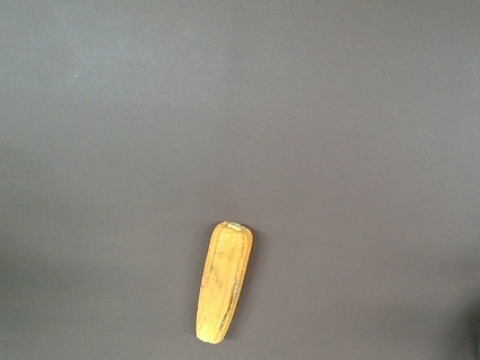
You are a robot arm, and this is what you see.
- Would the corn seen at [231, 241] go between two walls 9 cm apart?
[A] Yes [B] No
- [A] Yes
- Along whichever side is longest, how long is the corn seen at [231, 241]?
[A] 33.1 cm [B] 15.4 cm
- [B] 15.4 cm
